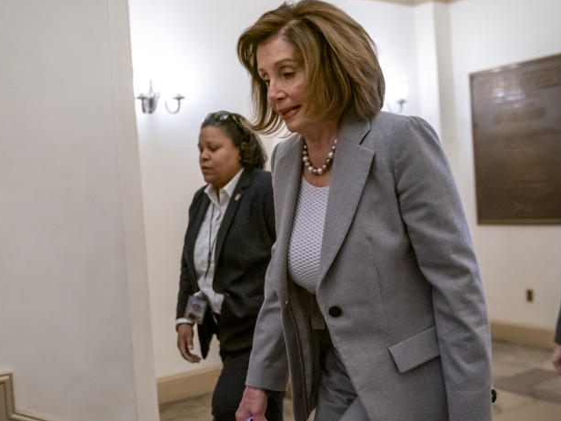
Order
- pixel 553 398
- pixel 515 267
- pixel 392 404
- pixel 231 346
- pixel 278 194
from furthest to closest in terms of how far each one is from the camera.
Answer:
1. pixel 515 267
2. pixel 553 398
3. pixel 231 346
4. pixel 278 194
5. pixel 392 404

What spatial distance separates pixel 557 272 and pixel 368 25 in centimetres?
316

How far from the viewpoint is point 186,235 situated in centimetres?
335

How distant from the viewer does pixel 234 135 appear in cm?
324

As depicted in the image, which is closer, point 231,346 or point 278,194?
point 278,194

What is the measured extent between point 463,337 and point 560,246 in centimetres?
553

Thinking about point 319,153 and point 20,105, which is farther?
point 20,105

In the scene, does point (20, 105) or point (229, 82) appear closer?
point (20, 105)

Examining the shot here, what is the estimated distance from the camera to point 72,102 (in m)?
3.24

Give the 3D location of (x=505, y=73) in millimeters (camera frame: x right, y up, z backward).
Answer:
(2317, 1412, -6953)

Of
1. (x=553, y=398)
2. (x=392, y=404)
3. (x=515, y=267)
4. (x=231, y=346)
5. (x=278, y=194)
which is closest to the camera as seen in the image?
(x=392, y=404)

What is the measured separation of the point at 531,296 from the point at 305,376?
5.62 meters

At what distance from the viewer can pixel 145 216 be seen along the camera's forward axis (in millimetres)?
5415

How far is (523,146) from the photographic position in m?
6.84

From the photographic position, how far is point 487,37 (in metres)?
7.12

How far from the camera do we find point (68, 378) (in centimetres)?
321

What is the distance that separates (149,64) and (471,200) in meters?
3.90

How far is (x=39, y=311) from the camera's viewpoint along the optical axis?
124 inches

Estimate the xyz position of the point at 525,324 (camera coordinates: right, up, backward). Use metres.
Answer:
(2.52, -1.17, -6.93)

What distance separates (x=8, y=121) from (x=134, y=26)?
2517 mm

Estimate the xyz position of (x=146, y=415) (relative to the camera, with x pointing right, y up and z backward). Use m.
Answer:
(-0.69, -1.06, -3.43)

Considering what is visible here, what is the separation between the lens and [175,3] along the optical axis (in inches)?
220

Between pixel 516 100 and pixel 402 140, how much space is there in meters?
5.69
